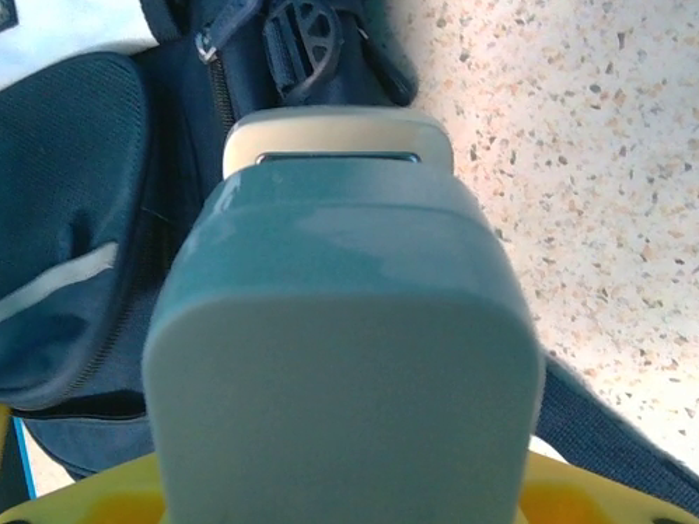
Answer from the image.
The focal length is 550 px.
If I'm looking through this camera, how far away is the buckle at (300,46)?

Approximately 18.5 cm.

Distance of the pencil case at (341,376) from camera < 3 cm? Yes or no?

No.

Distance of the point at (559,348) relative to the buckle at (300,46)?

Approximately 13.9 cm.

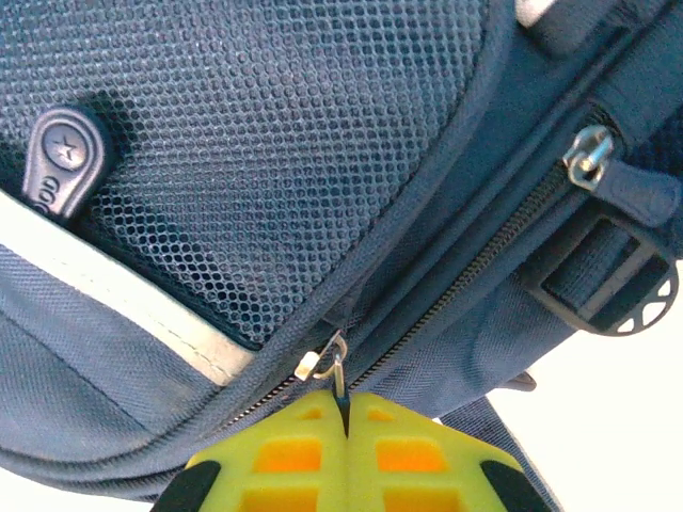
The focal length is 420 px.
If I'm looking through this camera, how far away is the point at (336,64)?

Approximately 9.0 cm.

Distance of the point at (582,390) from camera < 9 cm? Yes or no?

No.

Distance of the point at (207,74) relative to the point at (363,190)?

Approximately 4.4 cm.

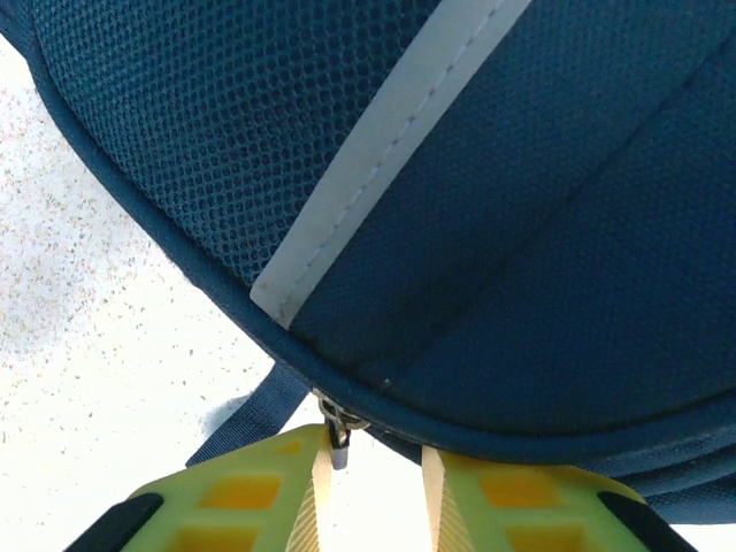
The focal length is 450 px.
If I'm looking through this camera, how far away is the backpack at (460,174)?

Approximately 6.2 cm.

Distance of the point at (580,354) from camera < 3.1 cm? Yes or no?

No.

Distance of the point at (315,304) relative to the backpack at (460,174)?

Approximately 3.1 cm.

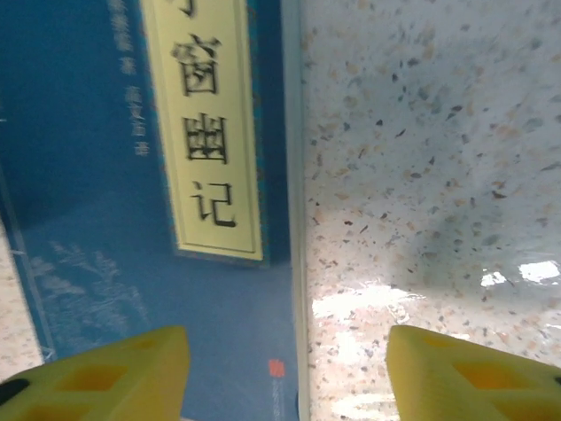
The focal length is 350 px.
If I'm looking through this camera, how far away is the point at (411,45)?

Approximately 8.5 cm.

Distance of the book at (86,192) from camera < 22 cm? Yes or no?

Yes.

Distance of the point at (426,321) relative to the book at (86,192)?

Approximately 12.4 cm.

